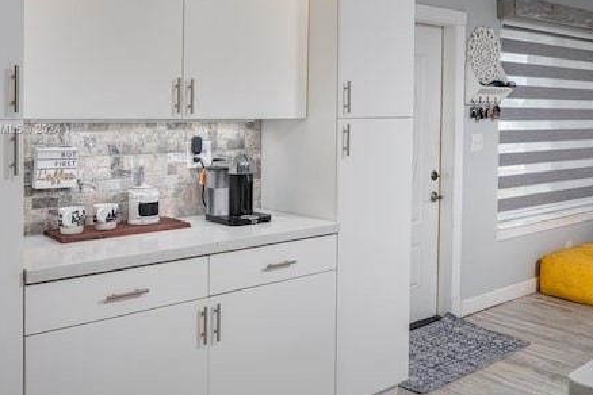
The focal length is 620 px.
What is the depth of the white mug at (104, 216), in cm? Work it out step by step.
Opposite edges: (106, 202), (106, 230)
Real size ≈ 11.5 cm
Apparent size = 230 - 202 = 28 px
Distance from the camera = focal length × real size / apparent size = 620 × 11.5 / 28 = 254.6 cm
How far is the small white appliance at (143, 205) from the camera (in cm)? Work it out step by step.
Opposite edges: (143, 185), (143, 224)
Real size ≈ 17.0 cm
Apparent size = 224 - 185 = 39 px
Distance from the camera = focal length × real size / apparent size = 620 × 17.0 / 39 = 270.3 cm
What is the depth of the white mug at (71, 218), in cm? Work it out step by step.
Opposite edges: (71, 205), (71, 234)
Real size ≈ 11.5 cm
Apparent size = 234 - 205 = 29 px
Distance from the camera = focal length × real size / apparent size = 620 × 11.5 / 29 = 245.9 cm
